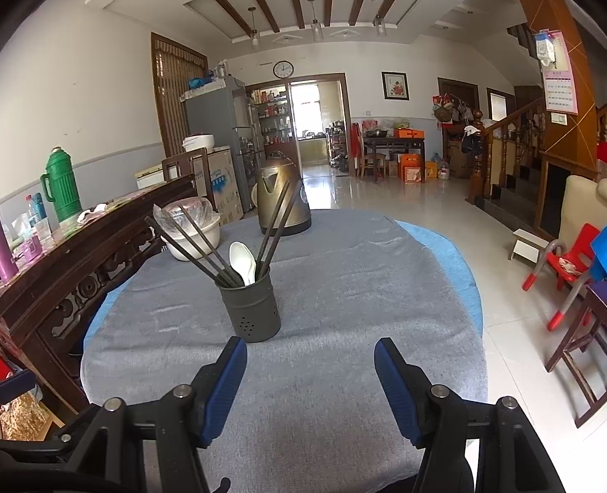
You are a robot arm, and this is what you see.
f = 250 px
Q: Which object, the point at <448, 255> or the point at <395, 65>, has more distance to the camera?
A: the point at <395, 65>
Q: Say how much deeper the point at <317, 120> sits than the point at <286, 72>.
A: 65 cm
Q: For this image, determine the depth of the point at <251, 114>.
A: 359 cm
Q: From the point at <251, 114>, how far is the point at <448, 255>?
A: 393 cm
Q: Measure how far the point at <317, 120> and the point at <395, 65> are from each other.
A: 191 cm
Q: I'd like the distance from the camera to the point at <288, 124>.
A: 436 cm
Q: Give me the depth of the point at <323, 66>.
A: 376 cm
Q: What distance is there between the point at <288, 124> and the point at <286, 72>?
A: 105 cm
